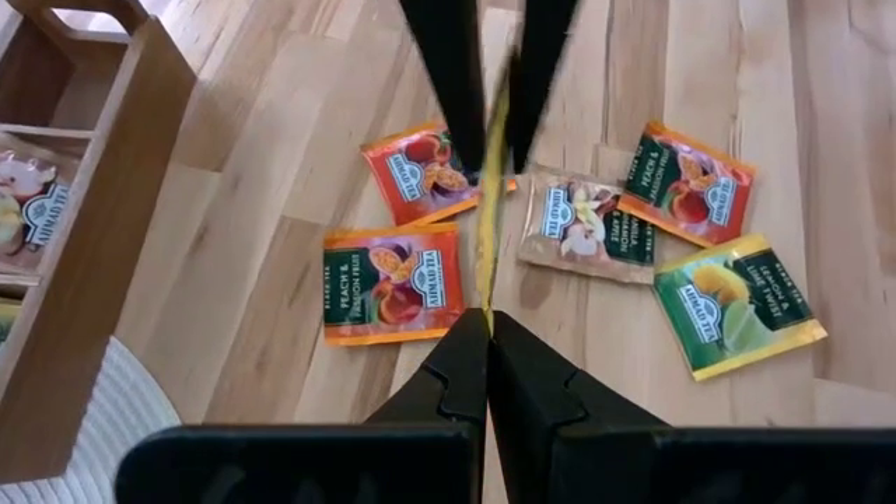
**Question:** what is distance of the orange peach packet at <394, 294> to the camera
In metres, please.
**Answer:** ~0.25 metres

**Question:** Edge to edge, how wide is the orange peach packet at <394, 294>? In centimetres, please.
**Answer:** ~7 centimetres

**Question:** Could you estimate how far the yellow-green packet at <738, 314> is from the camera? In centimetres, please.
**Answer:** ~25 centimetres

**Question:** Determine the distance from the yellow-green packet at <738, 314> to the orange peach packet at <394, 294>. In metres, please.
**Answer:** ~0.19 metres

